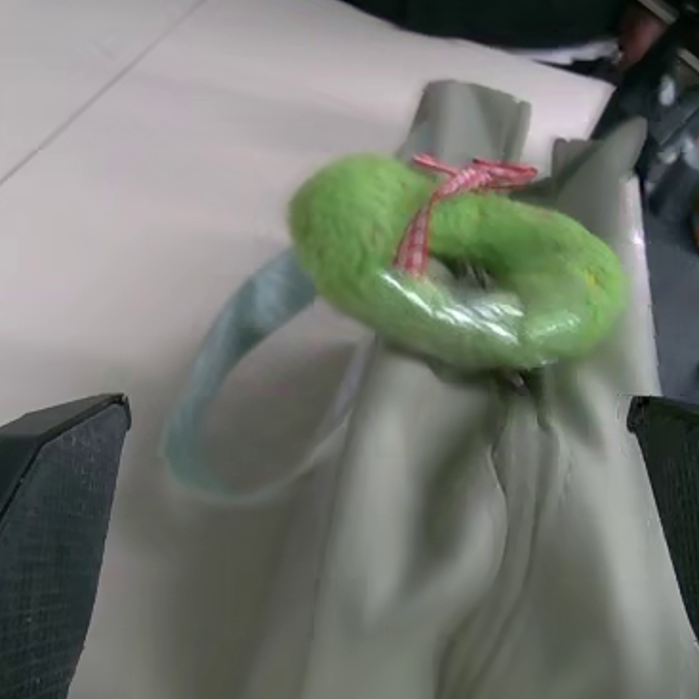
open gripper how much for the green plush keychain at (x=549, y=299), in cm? Best guess: 7.3 cm.
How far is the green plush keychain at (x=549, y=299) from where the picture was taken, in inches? I'd say 6.3 in.
